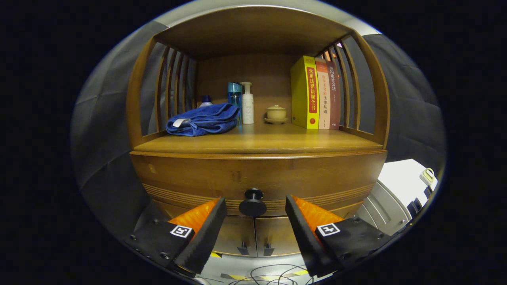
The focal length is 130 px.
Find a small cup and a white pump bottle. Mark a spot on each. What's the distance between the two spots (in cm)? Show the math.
Small cup: pixel (277, 112), depth ≈ 45.5 cm
White pump bottle: pixel (247, 99), depth ≈ 48.1 cm
Offset in the image plane ≈ 13.3 cm
Depth offset = 48.1 - 45.5 = 2.6 cm
Straight-line distance = sqrt(offset in the image plane^2 + depth offset^2) = sqrt(13.3^2 + 2.6^2) = 13.6 cm
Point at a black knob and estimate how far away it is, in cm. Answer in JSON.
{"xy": [254, 196], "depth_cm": 19.4}
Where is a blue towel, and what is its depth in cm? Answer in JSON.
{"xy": [212, 118], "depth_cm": 30.2}
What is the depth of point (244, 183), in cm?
20.2
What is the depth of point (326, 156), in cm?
18.6
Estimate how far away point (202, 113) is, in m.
0.31
